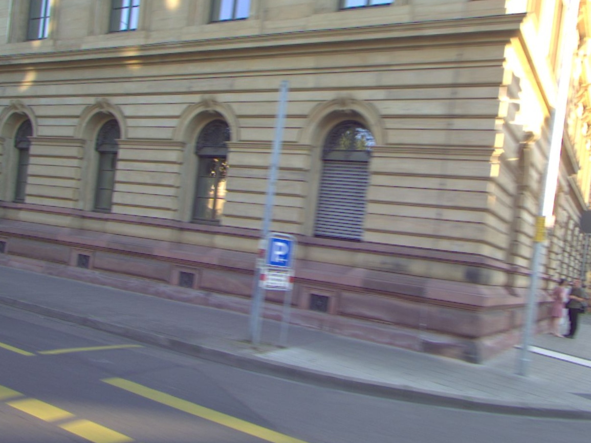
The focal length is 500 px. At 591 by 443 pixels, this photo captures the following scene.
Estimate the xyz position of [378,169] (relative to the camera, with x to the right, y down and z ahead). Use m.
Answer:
(1.63, -0.97, 9.83)

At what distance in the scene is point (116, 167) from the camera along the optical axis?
14128 millimetres

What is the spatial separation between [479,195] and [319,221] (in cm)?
346

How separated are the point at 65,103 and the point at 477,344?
12.2 meters

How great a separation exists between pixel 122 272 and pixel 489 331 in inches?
344

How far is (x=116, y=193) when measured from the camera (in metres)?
13.2

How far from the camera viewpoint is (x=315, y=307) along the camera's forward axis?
10.2 m

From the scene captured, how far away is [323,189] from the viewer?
10.9 m

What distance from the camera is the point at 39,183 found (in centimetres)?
1469

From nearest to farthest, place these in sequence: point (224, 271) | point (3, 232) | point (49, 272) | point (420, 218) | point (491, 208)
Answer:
point (491, 208) < point (420, 218) < point (224, 271) < point (49, 272) < point (3, 232)

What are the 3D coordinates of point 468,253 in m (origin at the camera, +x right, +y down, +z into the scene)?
(3.12, 0.56, 8.88)

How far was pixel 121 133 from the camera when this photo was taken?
13996 millimetres

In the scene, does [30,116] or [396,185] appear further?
[30,116]

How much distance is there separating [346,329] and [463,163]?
3660 mm

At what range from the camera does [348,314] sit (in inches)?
380

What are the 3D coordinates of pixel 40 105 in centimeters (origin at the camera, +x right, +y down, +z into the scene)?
(-712, -311, 1497)

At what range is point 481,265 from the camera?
8666mm

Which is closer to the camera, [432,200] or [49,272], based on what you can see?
[432,200]

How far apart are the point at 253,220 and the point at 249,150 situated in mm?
1502

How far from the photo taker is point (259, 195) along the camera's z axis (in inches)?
439

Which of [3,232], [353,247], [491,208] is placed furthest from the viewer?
[3,232]

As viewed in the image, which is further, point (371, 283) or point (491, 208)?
point (371, 283)

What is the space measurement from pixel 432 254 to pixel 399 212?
3.39ft
